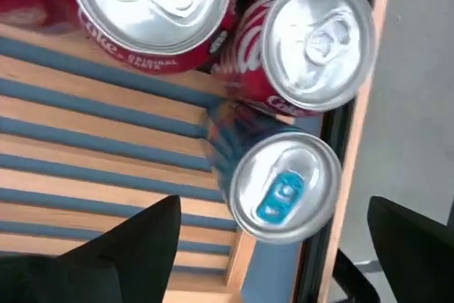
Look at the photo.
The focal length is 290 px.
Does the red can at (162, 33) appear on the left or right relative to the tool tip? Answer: left
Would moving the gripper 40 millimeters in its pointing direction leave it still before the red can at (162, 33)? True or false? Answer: false
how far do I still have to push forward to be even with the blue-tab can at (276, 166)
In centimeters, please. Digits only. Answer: 1.9
